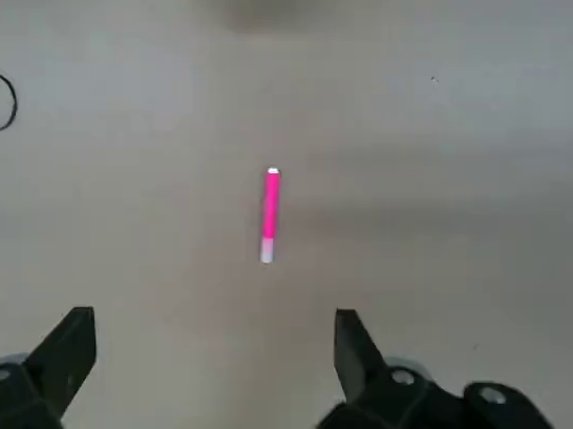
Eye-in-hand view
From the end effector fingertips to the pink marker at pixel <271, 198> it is 40.6cm.
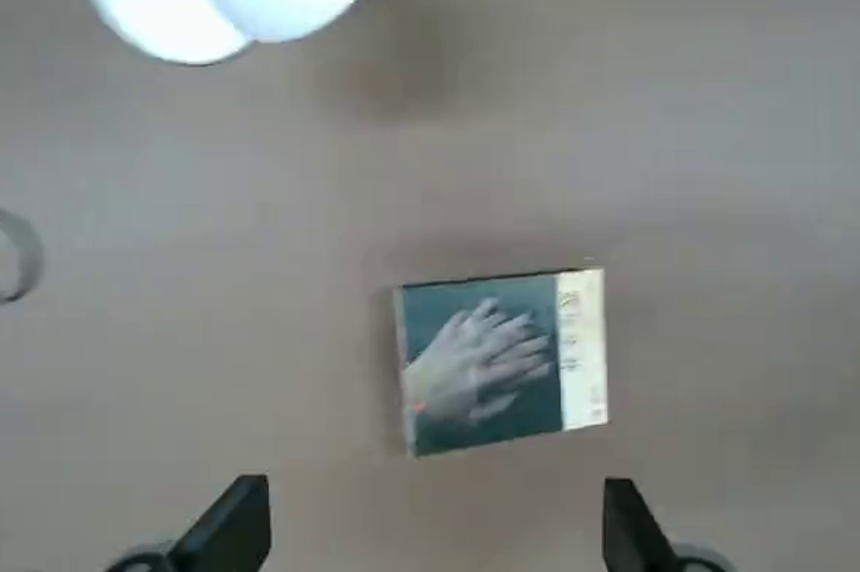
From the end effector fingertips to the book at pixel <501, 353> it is 40.2cm.
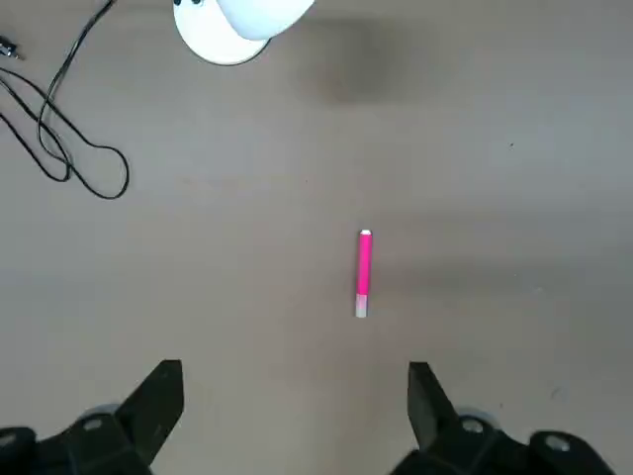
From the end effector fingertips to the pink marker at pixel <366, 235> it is 42.1cm.
